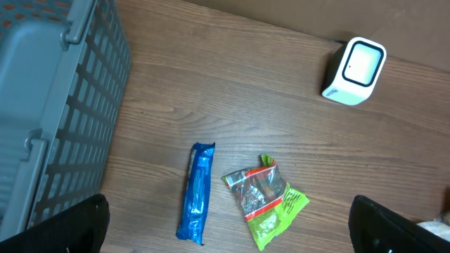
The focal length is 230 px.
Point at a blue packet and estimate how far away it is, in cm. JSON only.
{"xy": [191, 227], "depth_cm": 41.4}
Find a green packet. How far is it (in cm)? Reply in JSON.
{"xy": [271, 202], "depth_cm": 43.7}
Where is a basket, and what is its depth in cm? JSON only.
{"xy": [65, 49], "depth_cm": 20.7}
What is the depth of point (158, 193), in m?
0.452
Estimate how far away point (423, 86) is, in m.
0.584
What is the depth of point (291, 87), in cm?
53.1
